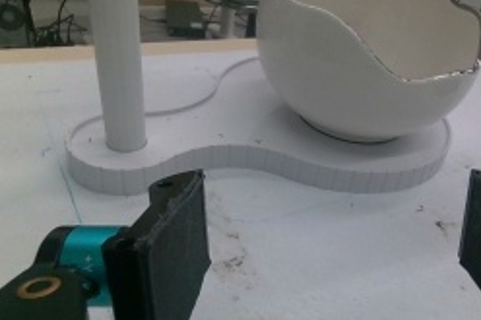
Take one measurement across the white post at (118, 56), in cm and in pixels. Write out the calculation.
True span ~ 1.9 cm
Endpoints: (96, 59), (141, 53)
Apparent span = sqrt((141 - 96)**2 + (59 - 53)**2) = 45 px
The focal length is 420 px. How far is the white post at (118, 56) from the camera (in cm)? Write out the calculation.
Depth = focal length * true span / apparent span = 420 * 1.9 / 45 = 17.7 cm
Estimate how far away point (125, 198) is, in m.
0.209
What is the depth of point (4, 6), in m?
1.245
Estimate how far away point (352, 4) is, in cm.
29.4
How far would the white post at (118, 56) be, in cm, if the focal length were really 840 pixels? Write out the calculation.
Depth = focal length * true span / apparent span = 840 * 1.9 / 45 = 35.5 cm
